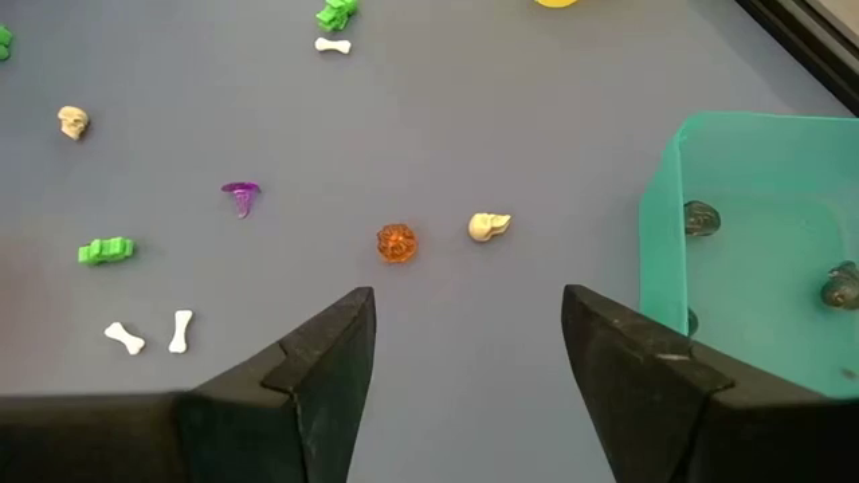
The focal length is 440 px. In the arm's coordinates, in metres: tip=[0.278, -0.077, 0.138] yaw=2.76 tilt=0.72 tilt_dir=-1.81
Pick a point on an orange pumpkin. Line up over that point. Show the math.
Orange pumpkin: pixel (395, 243)
Going straight down, the gripper lands at: (477, 361)
Error right in the image ~ -0.045 m
Error up in the image ~ 0.067 m
Image right, in the arm's axes = (cos(yaw), sin(yaw)) = (cos(2.76), sin(2.76)) = (-0.928, 0.372)
Image up, in the arm's axes = (-sin(yaw), cos(yaw)) = (-0.372, -0.928)
Move = error right * image right + error up * image up = -0.045 * (-0.928, 0.372) + 0.067 * (-0.372, -0.928) = (0.017, -0.079) m
New position = tip + move = (0.278, -0.077) + (0.017, -0.079) = (0.295, -0.156) m
Length of the move = sqrt(0.017**2 + (-0.079)**2) = 0.081 m
Lined up before moving (within 0.02 m)? 0.081 >= 0.02, so no
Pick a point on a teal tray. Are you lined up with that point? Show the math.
Teal tray: pixel (752, 242)
Going straight down, the gripper lands at: (477, 361)
Error right in the image ~ 0.157 m
Error up in the image ~ 0.064 m
Image right, in the arm's axes = (cos(yaw), sin(yaw)) = (cos(2.76), sin(2.76)) = (-0.928, 0.372)
Image up, in the arm's axes = (-sin(yaw), cos(yaw)) = (-0.372, -0.928)
Move = error right * image right + error up * image up = 0.157 * (-0.928, 0.372) + 0.064 * (-0.372, -0.928) = (-0.170, -0.001) m
New position = tip + move = (0.278, -0.077) + (-0.170, -0.001) = (0.108, -0.078) m
Length of the move = sqrt((-0.170)**2 + (-0.001)**2) = 0.170 m
Lined up (within 0.02 m)? 0.170 >= 0.02, so no
